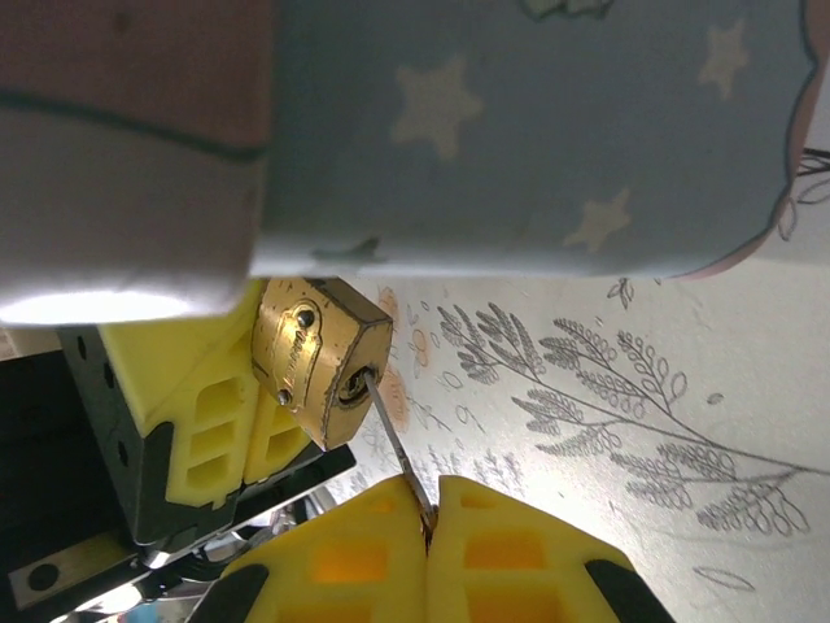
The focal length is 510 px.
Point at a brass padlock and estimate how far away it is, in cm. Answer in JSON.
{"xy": [319, 353], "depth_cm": 9.2}
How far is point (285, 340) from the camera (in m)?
0.097
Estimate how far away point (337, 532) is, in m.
0.072
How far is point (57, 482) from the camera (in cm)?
13.1
